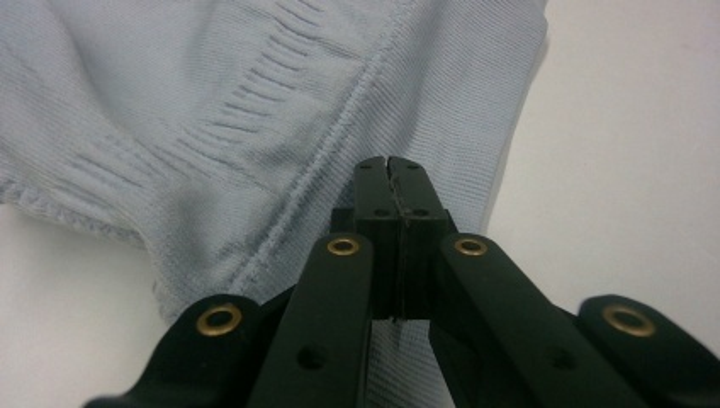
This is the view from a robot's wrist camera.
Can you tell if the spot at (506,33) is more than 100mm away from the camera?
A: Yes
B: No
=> A
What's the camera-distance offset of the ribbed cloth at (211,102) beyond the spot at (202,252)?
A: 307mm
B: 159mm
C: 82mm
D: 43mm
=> D
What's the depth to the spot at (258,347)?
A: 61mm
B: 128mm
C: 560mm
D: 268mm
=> A
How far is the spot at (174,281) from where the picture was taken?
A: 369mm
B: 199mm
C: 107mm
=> C
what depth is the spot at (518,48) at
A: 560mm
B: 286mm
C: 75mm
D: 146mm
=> D
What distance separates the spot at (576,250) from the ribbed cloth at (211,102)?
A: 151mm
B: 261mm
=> A
